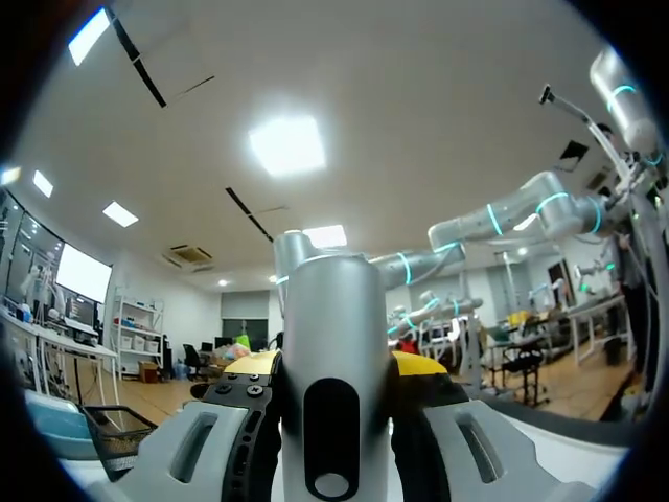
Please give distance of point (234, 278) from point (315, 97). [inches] 172.3 inches
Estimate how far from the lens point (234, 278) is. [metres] 4.743 metres
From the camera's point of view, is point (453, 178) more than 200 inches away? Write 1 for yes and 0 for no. 0
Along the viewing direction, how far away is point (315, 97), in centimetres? 141.9 centimetres
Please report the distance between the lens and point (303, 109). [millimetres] 1508 millimetres
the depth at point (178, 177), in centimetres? 188.1 centimetres
